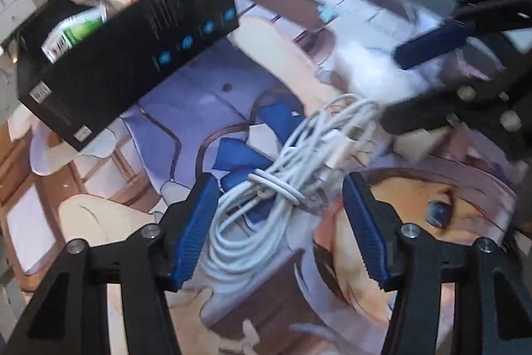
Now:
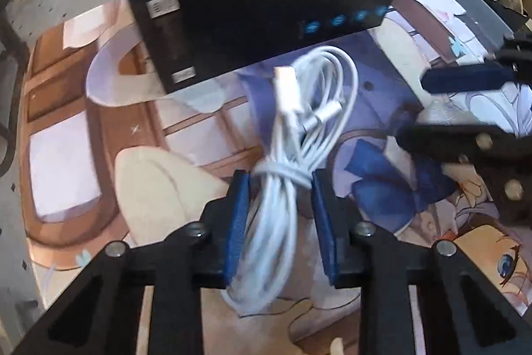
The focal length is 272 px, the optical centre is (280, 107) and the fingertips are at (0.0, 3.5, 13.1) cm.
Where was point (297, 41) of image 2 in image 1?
[158, 73]
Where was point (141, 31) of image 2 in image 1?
[36, 115]
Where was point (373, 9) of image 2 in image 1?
[218, 17]
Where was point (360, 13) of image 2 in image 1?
[206, 26]
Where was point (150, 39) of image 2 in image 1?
[46, 118]
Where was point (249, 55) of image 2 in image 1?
[122, 101]
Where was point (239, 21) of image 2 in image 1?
[97, 80]
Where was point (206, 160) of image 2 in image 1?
[111, 193]
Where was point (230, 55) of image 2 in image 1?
[108, 106]
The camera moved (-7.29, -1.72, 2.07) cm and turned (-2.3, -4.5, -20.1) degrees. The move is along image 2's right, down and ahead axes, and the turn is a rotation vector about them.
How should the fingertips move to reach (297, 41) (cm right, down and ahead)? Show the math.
Same point in image 1: (158, 73)
Lens distortion: too large to triangulate
Estimated depth ≈ 17.5 cm
Right of the camera = (x - centre x) · depth / focal length = (297 - 280) · 17.5 / 272 = 1.1 cm
Down from the camera = (y - centre y) · depth / focal length = (41 - 107) · 17.5 / 272 = -4.2 cm
Offset = (right, down, depth) - fingertips = (1.1, -4.2, 17.5) - (0.0, 3.5, 13.1) = (1.1, -7.7, 4.4) cm
If I closed now, would that point be between the fingertips? no
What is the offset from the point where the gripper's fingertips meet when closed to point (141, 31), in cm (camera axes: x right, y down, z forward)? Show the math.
Same point in image 1: (36, 115)
Lens distortion: too large to triangulate
Estimated depth ≈ 11.2 cm
Right of the camera ≈ -6.5 cm
Down from the camera ≈ -3.5 cm
Offset = (right, down, depth) - fingertips = (-6.5, -3.5, 11.2) - (0.0, 3.5, 13.1) = (-6.5, -7.0, -1.9) cm
If I closed now, would that point be between the fingertips? no
